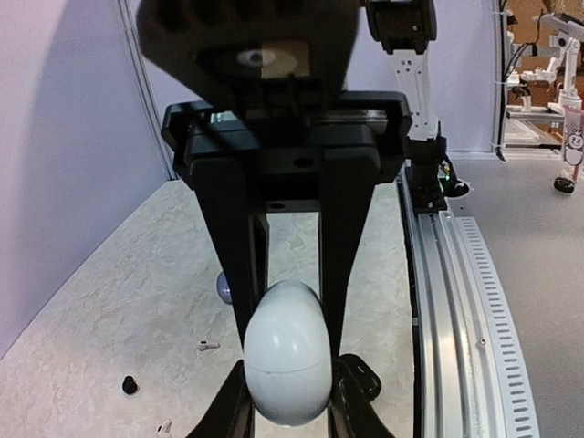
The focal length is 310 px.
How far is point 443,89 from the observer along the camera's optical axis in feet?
2.260

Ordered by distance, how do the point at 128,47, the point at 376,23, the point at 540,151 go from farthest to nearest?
the point at 128,47 > the point at 540,151 > the point at 376,23

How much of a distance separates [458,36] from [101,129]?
95.7cm

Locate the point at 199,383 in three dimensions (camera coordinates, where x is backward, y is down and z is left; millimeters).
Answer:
(-338, 212, 113)

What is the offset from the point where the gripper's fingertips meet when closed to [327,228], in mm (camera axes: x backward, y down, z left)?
(-11, -48, -12)

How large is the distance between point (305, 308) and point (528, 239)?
1.760 ft

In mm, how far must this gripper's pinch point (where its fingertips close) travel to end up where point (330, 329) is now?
24

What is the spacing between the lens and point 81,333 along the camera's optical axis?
43.1 cm

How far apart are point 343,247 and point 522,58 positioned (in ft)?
2.807

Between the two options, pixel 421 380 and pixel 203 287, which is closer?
pixel 421 380

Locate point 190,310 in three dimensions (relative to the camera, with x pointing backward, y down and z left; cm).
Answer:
(-45.3, 15.0, 15.5)

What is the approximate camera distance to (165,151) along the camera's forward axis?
0.979 metres

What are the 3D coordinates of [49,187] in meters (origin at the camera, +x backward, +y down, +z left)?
(-0.562, -0.061, 0.547)

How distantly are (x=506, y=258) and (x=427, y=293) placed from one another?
160 millimetres

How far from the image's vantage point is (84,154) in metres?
0.663

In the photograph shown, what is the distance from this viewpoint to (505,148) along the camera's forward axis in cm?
73.9

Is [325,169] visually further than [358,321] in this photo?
No

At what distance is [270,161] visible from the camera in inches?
4.31

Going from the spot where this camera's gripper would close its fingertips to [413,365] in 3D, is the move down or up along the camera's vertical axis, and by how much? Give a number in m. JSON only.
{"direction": "down", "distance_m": 0.122}

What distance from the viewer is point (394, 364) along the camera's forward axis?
0.319 metres

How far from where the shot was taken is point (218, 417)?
0.207ft

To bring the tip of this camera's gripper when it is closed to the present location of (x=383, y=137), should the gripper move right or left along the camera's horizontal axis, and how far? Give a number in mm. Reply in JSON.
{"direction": "right", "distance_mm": 39}

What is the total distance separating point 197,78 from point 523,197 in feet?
2.298

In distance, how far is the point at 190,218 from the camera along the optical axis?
0.711m

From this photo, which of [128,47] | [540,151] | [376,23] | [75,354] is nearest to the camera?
[376,23]

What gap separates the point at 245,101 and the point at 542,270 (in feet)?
1.683

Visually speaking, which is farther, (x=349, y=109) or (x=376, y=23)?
(x=376, y=23)
